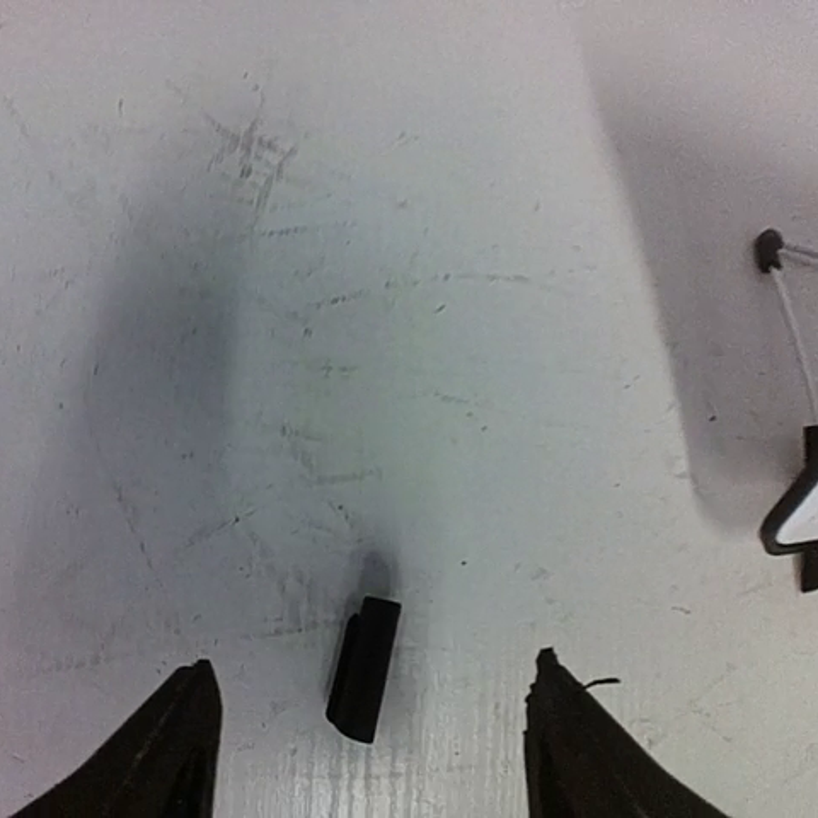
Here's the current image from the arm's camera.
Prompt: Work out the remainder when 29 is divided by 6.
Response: 5

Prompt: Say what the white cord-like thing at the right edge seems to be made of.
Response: Possibly string or plastic-coated wire

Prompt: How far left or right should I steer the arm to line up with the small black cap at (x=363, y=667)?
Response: Left: 0.004 m.

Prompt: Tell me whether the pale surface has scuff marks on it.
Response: Yes, many dark scuffs

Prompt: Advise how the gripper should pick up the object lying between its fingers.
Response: Grip gently across its narrow sides

